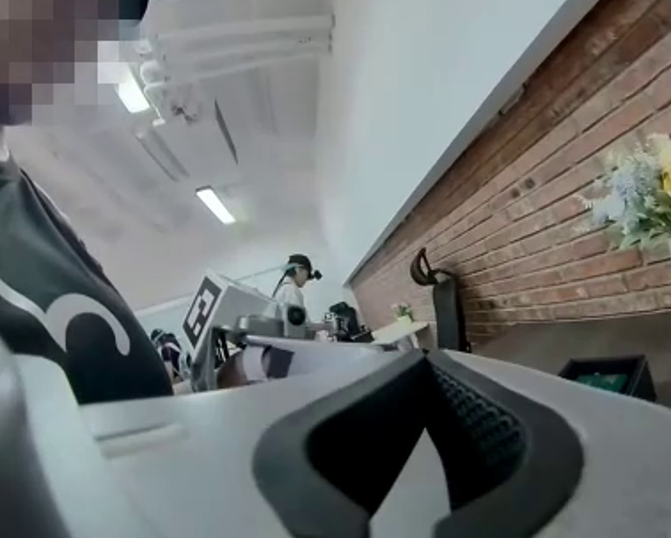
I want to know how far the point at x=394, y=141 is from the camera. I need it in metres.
1.08 m
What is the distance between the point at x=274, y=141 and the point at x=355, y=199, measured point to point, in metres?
1.66 m
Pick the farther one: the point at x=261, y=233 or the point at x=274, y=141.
the point at x=261, y=233
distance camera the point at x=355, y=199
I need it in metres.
2.05 m
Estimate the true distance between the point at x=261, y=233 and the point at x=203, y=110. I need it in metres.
2.70 m
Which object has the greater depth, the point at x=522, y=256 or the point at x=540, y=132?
the point at x=522, y=256
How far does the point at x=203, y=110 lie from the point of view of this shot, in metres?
2.09 m
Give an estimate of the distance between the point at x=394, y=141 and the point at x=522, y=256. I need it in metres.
0.74 m
